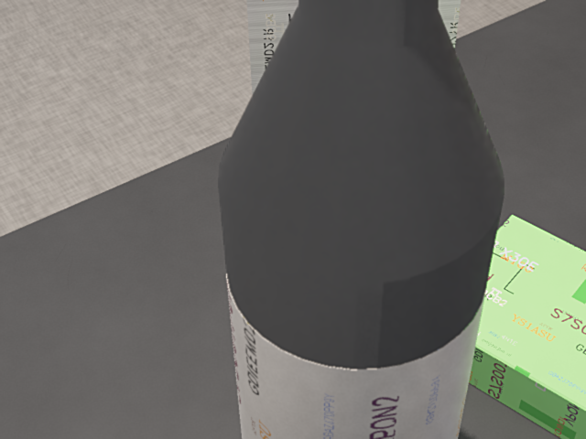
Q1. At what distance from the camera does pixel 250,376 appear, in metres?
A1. Roughly 0.291 m from the viewpoint.

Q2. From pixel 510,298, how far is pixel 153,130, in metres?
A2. It's about 1.553 m.

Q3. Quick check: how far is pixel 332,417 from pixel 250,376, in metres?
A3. Around 0.029 m, point to point.

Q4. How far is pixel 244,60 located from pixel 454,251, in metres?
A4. approx 1.882 m

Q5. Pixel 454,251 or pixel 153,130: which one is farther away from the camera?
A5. Pixel 153,130, by depth.

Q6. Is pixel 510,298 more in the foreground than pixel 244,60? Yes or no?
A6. Yes

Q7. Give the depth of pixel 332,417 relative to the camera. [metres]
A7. I'd estimate 0.278 m.

